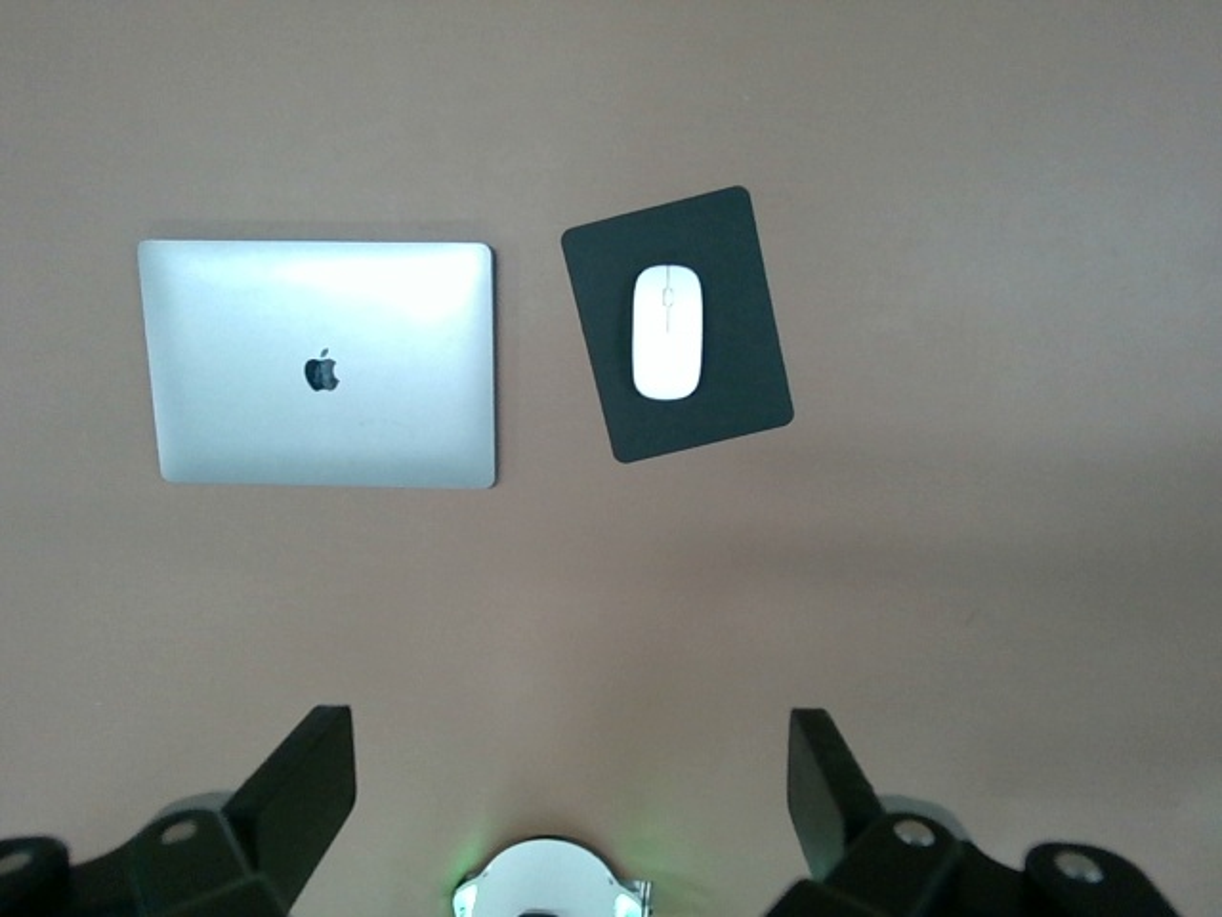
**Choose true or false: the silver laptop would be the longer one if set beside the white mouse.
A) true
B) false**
A

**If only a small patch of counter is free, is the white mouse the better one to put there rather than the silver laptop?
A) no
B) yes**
B

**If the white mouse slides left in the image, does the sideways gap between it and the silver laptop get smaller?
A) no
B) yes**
B

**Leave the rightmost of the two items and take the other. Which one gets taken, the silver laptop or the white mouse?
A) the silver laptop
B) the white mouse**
A

